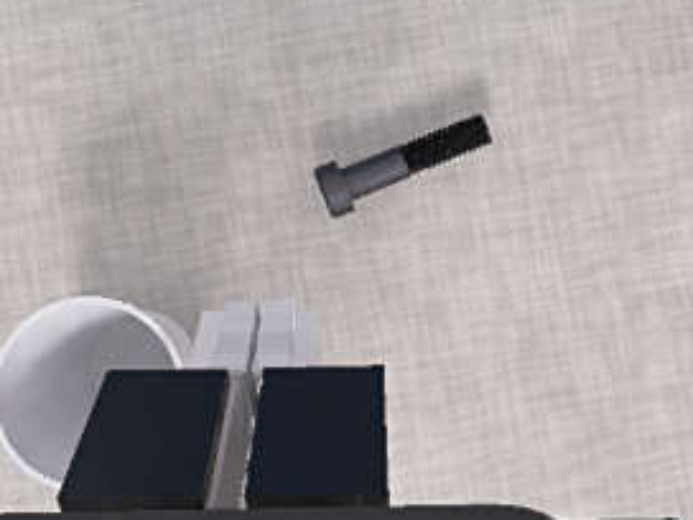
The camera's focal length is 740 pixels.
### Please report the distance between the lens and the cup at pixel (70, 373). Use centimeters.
Along the camera's viewing axis, the cup at pixel (70, 373) is 40.7 cm out.

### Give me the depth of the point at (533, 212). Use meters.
The distance between the lens and the point at (533, 212) is 0.433 m.

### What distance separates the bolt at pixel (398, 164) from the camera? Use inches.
From the lens, the bolt at pixel (398, 164) is about 16.1 in away.

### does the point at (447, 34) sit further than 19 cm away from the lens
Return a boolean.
True

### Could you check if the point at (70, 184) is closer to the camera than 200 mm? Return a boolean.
False

